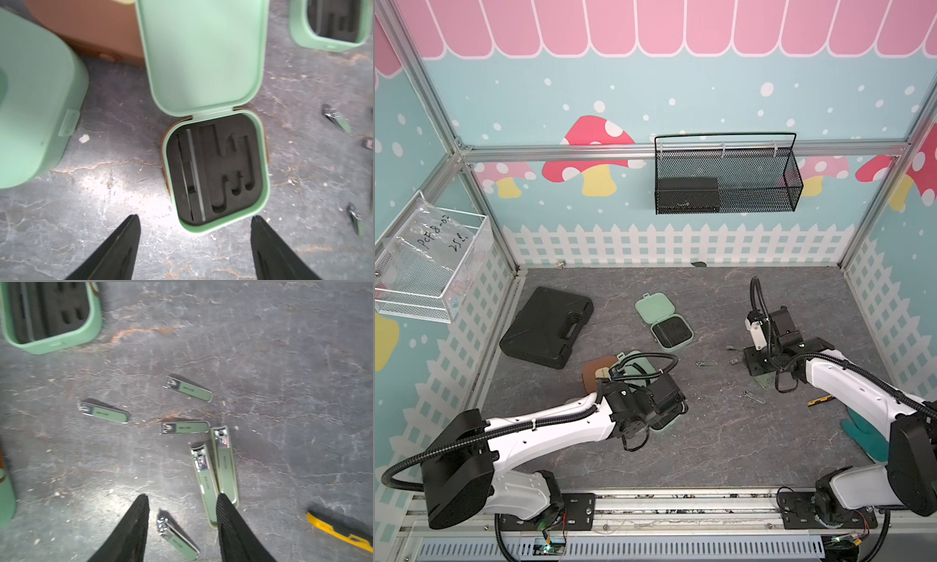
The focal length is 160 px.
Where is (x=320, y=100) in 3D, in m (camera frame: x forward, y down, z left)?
(0.197, -0.049, -0.176)

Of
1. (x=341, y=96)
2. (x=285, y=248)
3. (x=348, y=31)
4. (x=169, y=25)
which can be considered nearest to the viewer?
(x=285, y=248)

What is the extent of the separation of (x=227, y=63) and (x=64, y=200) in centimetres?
18.3

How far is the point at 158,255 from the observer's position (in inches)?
6.68

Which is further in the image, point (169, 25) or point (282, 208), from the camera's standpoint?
point (282, 208)

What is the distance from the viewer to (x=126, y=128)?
150mm

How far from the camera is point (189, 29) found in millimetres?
118

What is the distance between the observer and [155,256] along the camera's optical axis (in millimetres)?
169

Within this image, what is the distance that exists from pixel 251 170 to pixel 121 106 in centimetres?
14.8

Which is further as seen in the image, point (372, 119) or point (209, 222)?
point (372, 119)

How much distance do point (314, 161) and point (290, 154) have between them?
0.143ft

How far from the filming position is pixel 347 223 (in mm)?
229

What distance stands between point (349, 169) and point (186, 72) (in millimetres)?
271

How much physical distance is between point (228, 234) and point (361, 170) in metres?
0.225

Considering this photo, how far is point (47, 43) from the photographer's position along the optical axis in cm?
10.8

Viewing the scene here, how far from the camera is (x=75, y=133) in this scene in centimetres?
14.2

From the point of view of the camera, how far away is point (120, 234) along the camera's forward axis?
0.079 m

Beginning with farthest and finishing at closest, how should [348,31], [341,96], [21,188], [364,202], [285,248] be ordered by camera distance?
[364,202], [341,96], [348,31], [21,188], [285,248]

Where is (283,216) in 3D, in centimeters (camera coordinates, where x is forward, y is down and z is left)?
(20.1, 9.3, -12.6)

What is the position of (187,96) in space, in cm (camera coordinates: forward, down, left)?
(13.5, -3.6, -0.1)

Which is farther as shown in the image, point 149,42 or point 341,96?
point 341,96

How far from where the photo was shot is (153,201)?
16.3 centimetres

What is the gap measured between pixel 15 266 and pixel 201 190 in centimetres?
17.2
